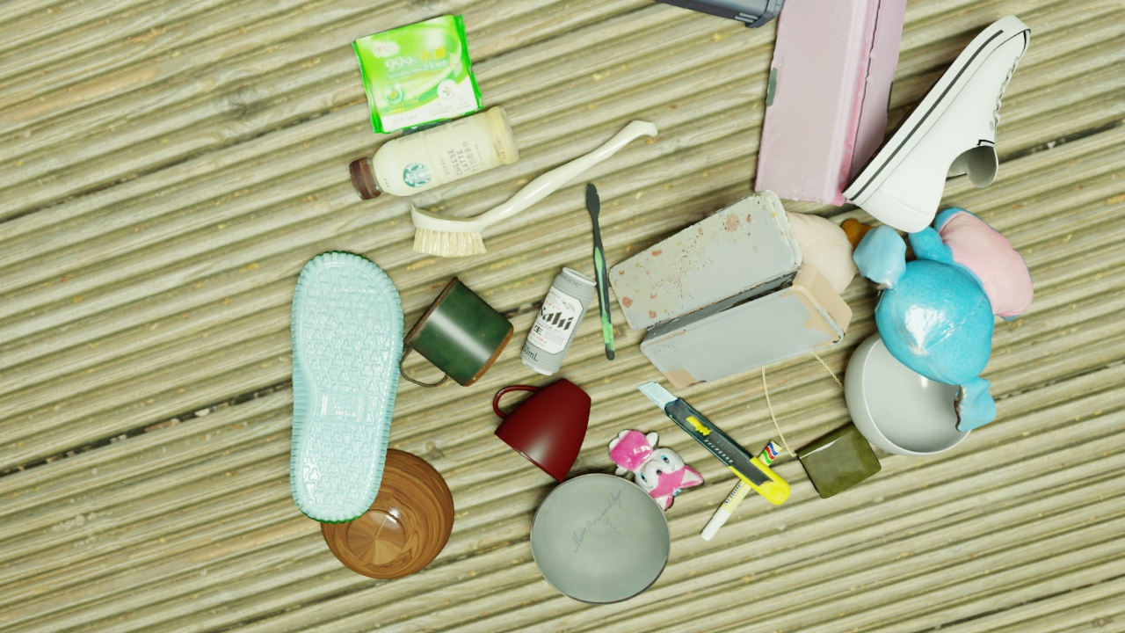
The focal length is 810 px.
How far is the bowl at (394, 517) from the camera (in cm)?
86.0
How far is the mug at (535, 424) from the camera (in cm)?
84.2
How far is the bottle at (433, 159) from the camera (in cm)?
79.2
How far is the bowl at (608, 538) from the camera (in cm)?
86.8
